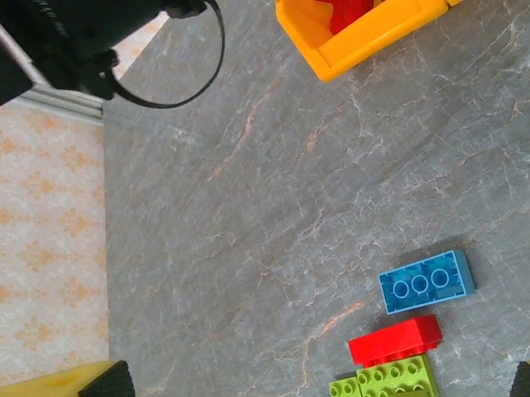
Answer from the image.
Operator: Gust hitting the blue brick located at (426, 280) on its centre-facing side: would it move right or left in the photo?
Robot: Right
Operator: Where, left or right, would the loose red brick located at (395, 342) be in a left-right mirrored copy of the picture?
Robot: Left
Operator: Would taping a card over the right half of the image leave the blue brick located at (426, 280) mostly uncovered?
Robot: No
